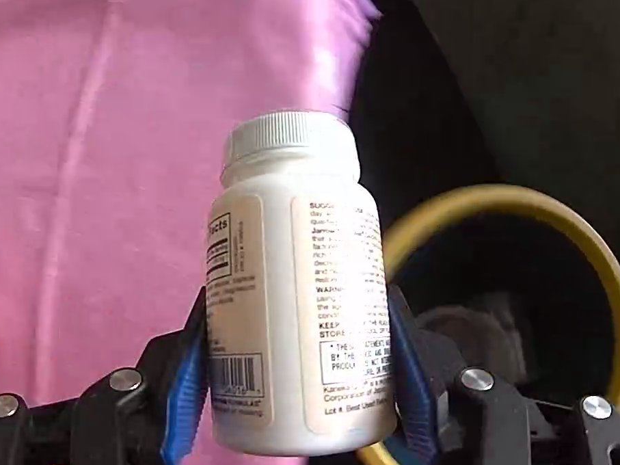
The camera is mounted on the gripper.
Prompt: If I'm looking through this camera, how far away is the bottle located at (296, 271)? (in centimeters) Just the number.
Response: 8.9

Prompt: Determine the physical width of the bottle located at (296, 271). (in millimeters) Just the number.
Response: 42

